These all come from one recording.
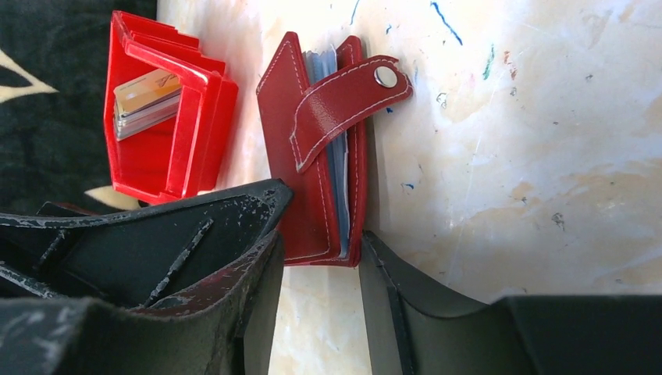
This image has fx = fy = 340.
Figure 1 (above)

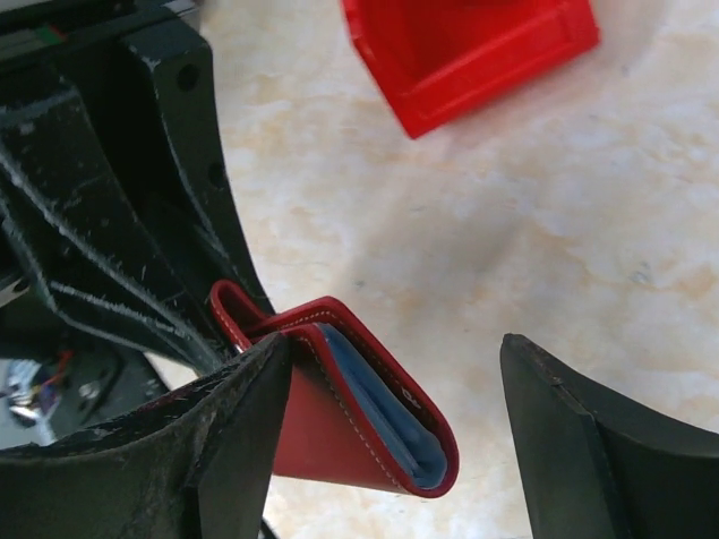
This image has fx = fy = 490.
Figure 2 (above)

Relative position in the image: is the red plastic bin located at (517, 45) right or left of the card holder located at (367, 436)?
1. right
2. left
1
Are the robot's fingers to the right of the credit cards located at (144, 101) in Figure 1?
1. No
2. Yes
2
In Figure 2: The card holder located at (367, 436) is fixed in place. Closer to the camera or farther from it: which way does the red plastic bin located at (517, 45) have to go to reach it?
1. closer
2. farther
1
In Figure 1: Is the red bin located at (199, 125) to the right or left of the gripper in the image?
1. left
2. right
1
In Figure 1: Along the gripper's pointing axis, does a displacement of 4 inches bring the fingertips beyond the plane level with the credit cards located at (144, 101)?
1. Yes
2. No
2
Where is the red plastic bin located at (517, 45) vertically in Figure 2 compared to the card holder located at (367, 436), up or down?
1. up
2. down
1
